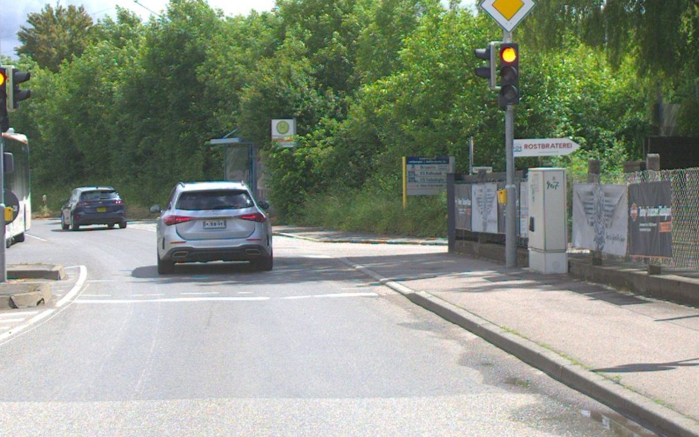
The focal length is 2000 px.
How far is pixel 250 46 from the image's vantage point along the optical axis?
2911 inches

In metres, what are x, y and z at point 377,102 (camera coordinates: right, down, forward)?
(0.90, -3.74, 65.01)

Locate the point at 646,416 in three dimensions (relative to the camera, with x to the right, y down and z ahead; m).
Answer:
(1.82, 1.21, 12.24)

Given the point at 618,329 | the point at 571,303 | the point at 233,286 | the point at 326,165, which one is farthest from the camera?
the point at 326,165

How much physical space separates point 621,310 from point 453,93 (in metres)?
35.9

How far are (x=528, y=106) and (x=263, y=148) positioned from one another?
61.1ft

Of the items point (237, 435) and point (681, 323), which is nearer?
point (237, 435)

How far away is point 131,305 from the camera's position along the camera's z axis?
24147mm

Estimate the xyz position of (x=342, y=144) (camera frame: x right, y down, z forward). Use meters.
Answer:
(-0.21, -2.40, 65.00)

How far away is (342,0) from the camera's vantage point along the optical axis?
2705 inches

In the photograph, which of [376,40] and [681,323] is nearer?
[681,323]

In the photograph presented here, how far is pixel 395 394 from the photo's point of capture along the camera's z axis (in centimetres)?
1407

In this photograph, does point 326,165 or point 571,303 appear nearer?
point 571,303

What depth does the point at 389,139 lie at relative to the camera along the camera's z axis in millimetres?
60696

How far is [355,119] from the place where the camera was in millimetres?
66142

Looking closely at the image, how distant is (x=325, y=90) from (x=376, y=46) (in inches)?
97.4

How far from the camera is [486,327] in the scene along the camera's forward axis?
18879mm

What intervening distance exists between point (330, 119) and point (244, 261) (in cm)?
3440

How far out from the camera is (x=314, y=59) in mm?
67440

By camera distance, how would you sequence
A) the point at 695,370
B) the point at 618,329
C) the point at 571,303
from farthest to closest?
the point at 571,303
the point at 618,329
the point at 695,370

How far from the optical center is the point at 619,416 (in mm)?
12617

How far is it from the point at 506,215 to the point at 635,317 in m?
13.1

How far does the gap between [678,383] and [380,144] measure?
5014cm
